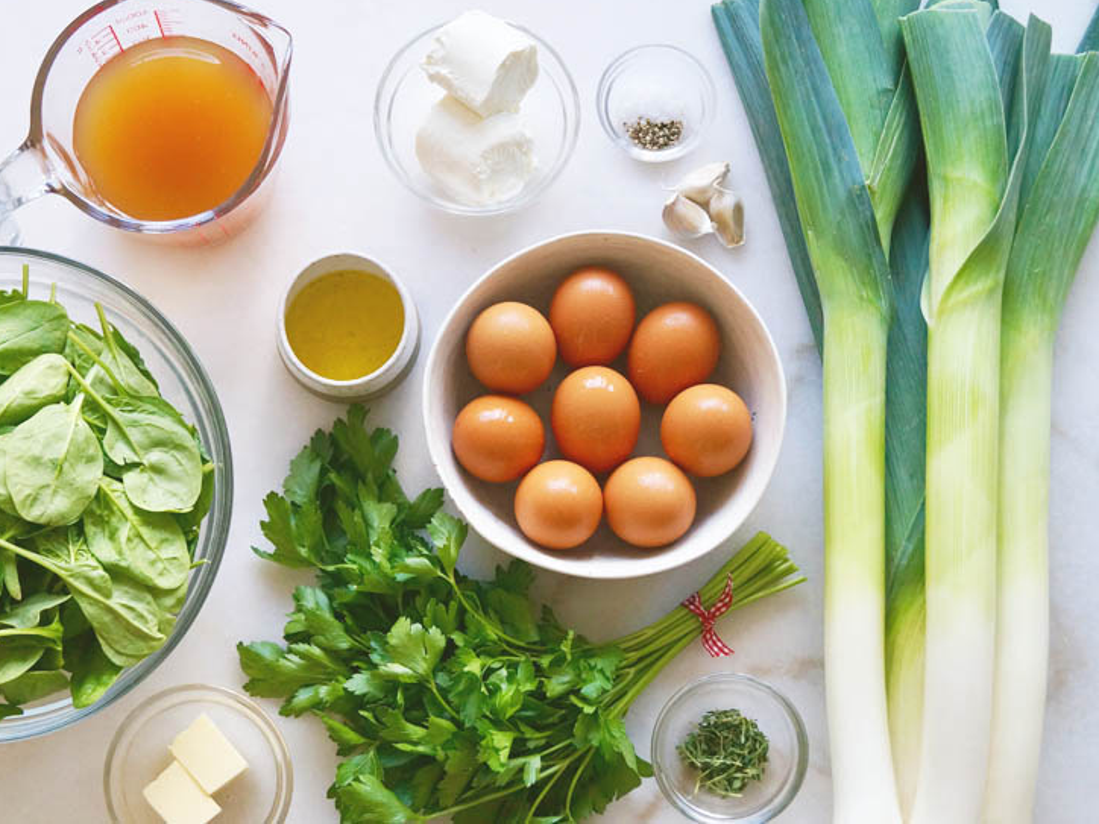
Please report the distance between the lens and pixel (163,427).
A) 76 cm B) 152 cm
A) 76 cm
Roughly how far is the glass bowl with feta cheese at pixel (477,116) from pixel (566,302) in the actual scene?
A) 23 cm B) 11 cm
B) 11 cm
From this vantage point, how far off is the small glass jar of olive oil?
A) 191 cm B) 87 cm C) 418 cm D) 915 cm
B) 87 cm
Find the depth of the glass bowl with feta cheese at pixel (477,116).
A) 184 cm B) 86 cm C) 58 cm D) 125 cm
B) 86 cm
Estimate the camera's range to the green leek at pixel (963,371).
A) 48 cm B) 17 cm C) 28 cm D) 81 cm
D) 81 cm
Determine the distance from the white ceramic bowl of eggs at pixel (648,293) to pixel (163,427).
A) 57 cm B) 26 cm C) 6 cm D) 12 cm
B) 26 cm
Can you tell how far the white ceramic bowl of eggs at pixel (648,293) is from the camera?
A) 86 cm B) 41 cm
A) 86 cm
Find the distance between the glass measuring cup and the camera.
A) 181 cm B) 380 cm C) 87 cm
C) 87 cm
